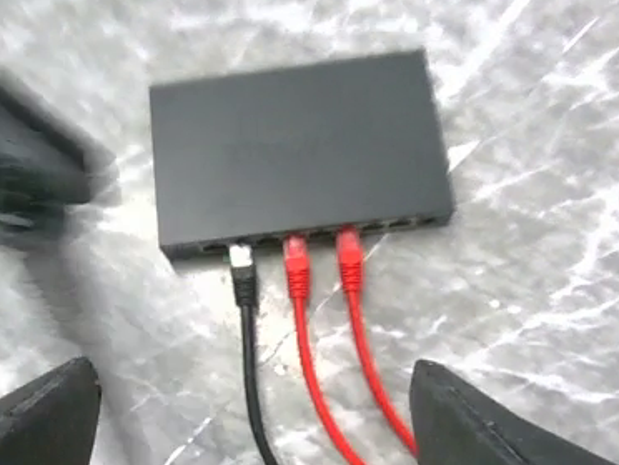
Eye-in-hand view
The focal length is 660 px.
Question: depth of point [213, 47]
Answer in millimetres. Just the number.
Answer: 420

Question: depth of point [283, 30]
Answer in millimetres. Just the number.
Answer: 423

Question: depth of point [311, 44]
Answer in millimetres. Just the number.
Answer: 419

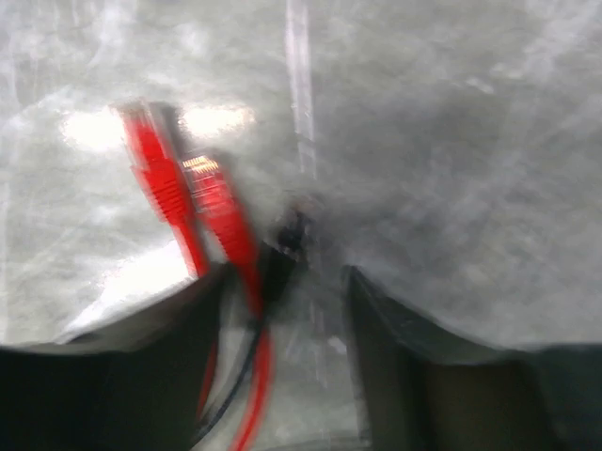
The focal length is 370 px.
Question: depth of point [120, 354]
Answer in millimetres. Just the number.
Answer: 65

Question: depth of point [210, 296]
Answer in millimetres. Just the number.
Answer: 126

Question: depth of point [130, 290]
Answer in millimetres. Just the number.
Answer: 154

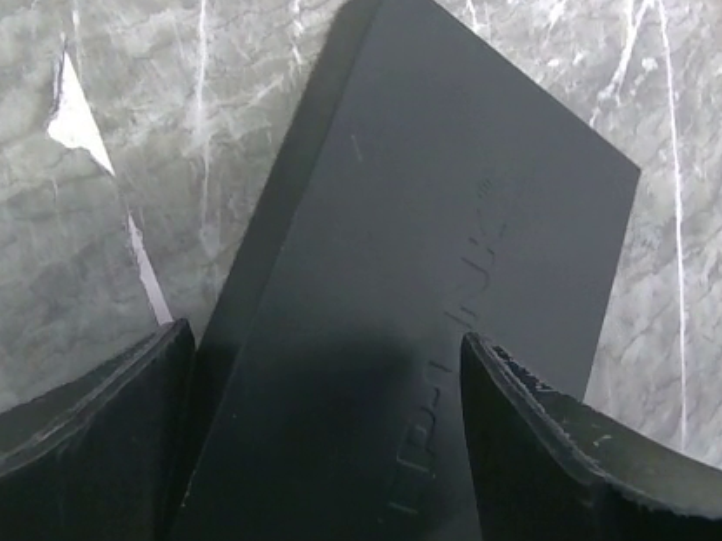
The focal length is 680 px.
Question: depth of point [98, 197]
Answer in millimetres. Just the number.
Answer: 145

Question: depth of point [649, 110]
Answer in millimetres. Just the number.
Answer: 250

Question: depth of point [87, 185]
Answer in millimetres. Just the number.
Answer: 144

